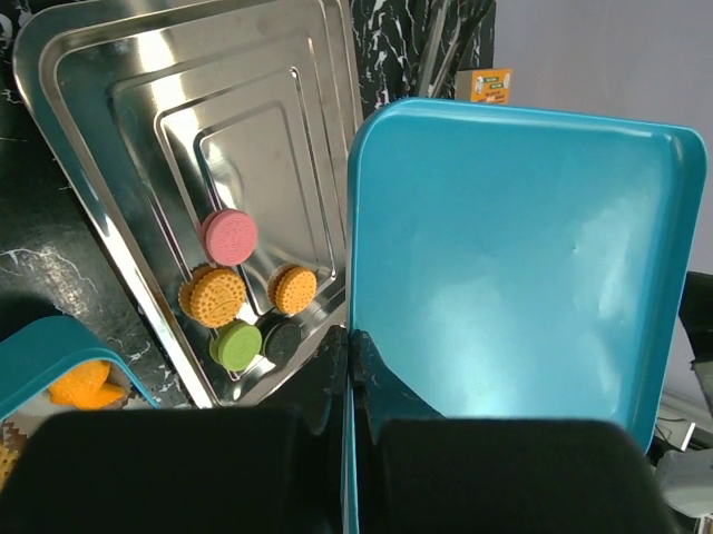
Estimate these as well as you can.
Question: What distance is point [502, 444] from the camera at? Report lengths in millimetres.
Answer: 32 millimetres

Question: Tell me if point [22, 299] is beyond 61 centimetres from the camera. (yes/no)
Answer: no

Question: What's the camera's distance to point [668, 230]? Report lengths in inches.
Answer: 8.1 inches

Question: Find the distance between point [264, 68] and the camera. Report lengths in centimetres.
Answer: 32.8 centimetres

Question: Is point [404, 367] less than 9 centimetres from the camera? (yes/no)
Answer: no

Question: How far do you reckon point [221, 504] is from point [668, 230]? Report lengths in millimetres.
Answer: 241 millimetres

